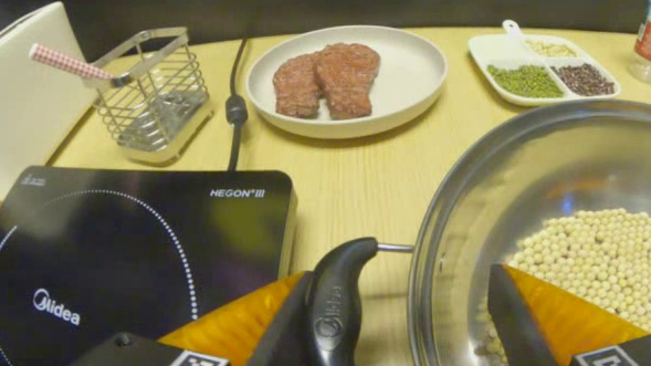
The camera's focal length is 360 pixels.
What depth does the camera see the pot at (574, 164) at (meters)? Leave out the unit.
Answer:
0.19
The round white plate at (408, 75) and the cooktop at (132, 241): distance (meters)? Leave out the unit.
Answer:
0.33
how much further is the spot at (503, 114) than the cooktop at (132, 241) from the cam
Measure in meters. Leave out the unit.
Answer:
0.12
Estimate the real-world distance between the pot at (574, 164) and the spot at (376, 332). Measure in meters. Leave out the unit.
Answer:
0.18
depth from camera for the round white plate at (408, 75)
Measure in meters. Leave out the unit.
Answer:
0.37
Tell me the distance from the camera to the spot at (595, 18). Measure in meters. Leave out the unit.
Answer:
0.38
